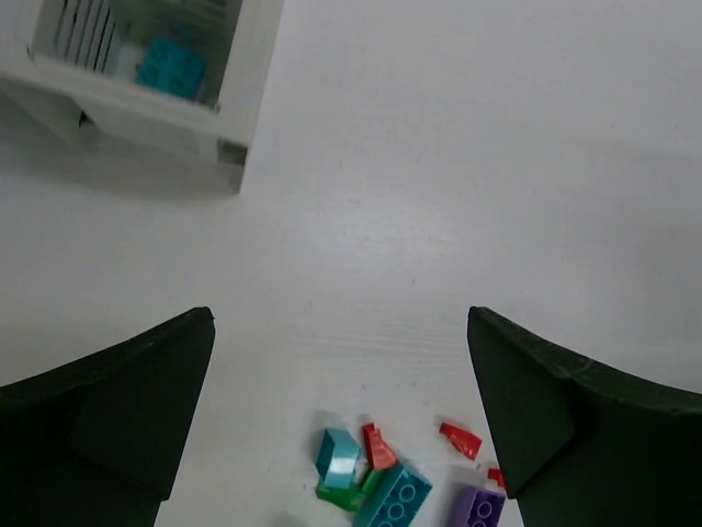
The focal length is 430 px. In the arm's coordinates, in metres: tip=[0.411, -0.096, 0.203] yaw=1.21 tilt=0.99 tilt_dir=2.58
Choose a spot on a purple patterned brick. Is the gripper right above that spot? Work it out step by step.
Purple patterned brick: at (476, 505)
Where the gripper would land: (276, 307)
Offset right in the picture: about 0.162 m
Offset up in the picture: about -0.164 m
Picture right, in the arm's axes = (cos(yaw), sin(yaw)) = (cos(1.21), sin(1.21)) = (0.353, 0.936)
Picture up, in the arm's axes = (-sin(yaw), cos(yaw)) = (-0.936, 0.353)
Move = offset right * picture right + offset up * picture up = 0.162 * (0.353, 0.936) + (-0.164) * (-0.936, 0.353) = (0.211, 0.094) m
Goal = tip + move = (0.411, -0.096) + (0.211, 0.094) = (0.622, -0.002) m
Distance to move = sqrt(0.211^2 + 0.094^2) = 0.231 m
Lined up (within 0.02 m)? 0.231 >= 0.02, so no
